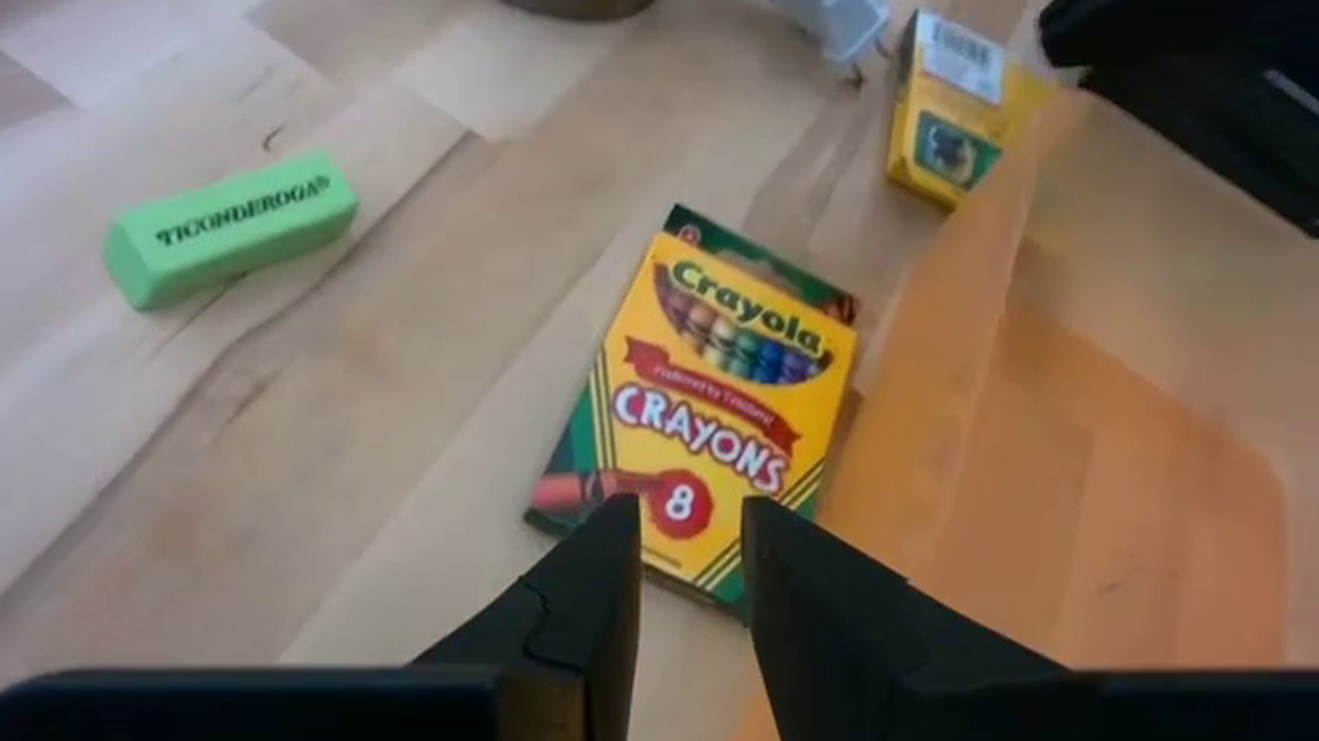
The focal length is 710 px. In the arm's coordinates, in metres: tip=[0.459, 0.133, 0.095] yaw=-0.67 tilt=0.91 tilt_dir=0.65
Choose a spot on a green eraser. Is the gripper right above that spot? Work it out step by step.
Green eraser: at (188, 240)
Where the gripper would land: (576, 621)
Error right in the image ~ -0.103 m
Error up in the image ~ 0.078 m
Image right, in the arm's axes = (cos(yaw), sin(yaw)) = (cos(-0.67), sin(-0.67)) = (0.784, -0.621)
Image up, in the arm's axes = (-sin(yaw), cos(yaw)) = (0.621, 0.784)
Move = error right * image right + error up * image up = -0.103 * (0.784, -0.621) + 0.078 * (0.621, 0.784) = (-0.032, 0.125) m
Goal = tip + move = (0.459, 0.133) + (-0.032, 0.125) = (0.427, 0.258) m
Length of the move = sqrt((-0.032)**2 + 0.125**2) = 0.129 m
Lined up (within 0.02 m)? 0.129 >= 0.02, so no
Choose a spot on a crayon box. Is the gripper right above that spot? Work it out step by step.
Crayon box: at (700, 423)
Where the gripper would land: (576, 621)
Error right in the image ~ 0.029 m
Error up in the image ~ 0.049 m
Image right, in the arm's axes = (cos(yaw), sin(yaw)) = (cos(-0.67), sin(-0.67)) = (0.784, -0.621)
Image up, in the arm's axes = (-sin(yaw), cos(yaw)) = (0.621, 0.784)
Move = error right * image right + error up * image up = 0.029 * (0.784, -0.621) + 0.049 * (0.621, 0.784) = (0.053, 0.020) m
Goal = tip + move = (0.459, 0.133) + (0.053, 0.020) = (0.512, 0.153) m
Length of the move = sqrt(0.053**2 + 0.020**2) = 0.057 m
Lined up (within 0.02 m)? 0.057 >= 0.02, so no
